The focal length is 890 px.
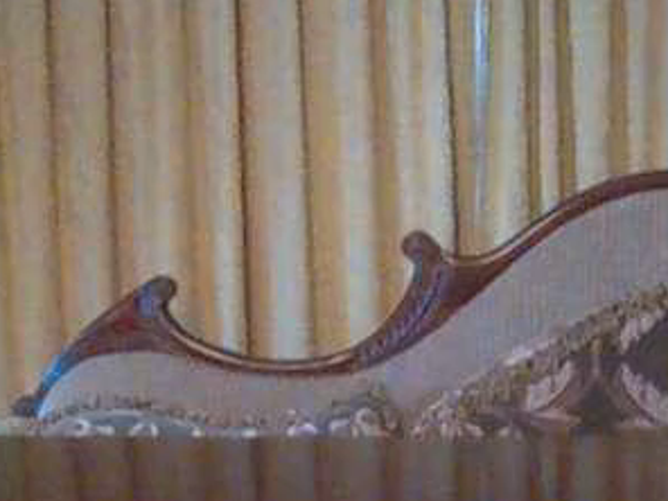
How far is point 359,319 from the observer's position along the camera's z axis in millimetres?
2401

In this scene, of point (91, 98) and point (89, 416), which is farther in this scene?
point (91, 98)

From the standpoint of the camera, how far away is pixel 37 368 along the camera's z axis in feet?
8.321

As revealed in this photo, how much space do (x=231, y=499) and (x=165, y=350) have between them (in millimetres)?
1401

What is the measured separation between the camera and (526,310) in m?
1.754

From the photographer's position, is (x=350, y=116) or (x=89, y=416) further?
(x=350, y=116)

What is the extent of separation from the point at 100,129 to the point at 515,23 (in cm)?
114.1

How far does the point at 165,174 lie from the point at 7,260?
0.534 metres

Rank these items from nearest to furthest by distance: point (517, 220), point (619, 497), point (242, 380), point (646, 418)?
point (619, 497) < point (646, 418) < point (242, 380) < point (517, 220)

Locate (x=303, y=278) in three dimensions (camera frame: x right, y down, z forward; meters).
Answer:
(-0.081, 0.081, 2.409)

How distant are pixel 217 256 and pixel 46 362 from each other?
0.604 meters

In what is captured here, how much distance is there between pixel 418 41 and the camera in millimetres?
2353

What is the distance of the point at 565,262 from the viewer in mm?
1765

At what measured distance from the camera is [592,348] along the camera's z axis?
1531 millimetres

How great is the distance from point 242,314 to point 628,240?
1094 mm

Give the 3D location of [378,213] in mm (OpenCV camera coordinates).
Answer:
(118, -93, 2378)

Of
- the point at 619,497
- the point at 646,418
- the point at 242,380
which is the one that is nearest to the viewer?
the point at 619,497

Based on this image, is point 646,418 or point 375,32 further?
point 375,32

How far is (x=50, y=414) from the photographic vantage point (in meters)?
1.689

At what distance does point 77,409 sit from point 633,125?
154.9cm

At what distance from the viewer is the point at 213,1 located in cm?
243.4

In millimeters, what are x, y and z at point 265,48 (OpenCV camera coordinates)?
(-181, -526, 2416)

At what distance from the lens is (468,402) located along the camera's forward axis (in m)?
1.562
